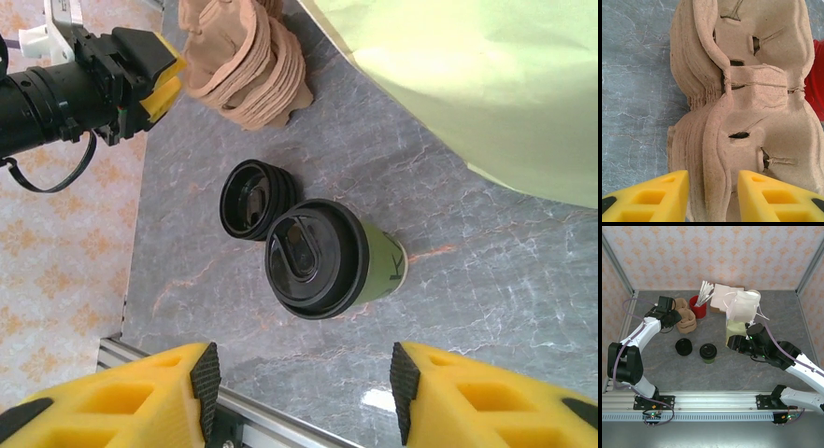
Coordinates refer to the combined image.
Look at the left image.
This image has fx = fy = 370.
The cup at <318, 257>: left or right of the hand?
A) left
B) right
B

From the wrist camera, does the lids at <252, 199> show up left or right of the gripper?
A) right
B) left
B

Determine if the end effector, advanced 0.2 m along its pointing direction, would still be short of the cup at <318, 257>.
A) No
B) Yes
A

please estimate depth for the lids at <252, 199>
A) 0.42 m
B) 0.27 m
A

